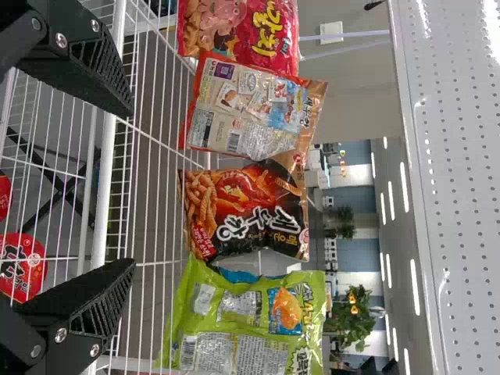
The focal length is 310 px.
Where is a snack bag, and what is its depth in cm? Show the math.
Pixel: (242, 323)
Endpoints: (173, 310), (322, 329)
Apparent size = √((322 - 173)² + (329 - 310)²) = 150 px
Physical size ≈ 22.6 cm
Depth = focal length · physical size / apparent size = 310 · 22.6 / 150 = 46.7 cm
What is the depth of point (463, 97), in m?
0.475
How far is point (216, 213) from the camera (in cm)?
46.8
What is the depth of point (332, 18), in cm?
162.2
